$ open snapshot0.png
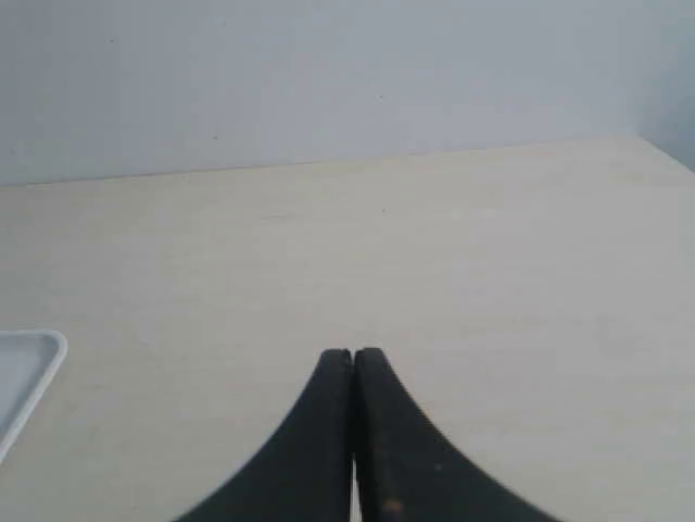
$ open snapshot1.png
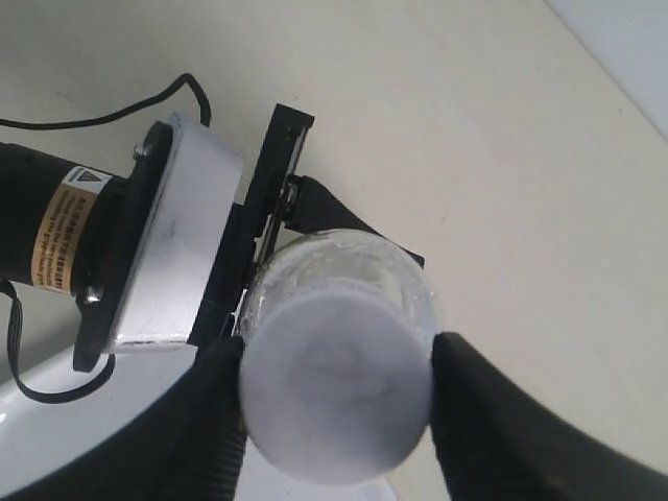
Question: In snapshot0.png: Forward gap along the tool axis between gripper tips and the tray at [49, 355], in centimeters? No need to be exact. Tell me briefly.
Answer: 25 cm more.

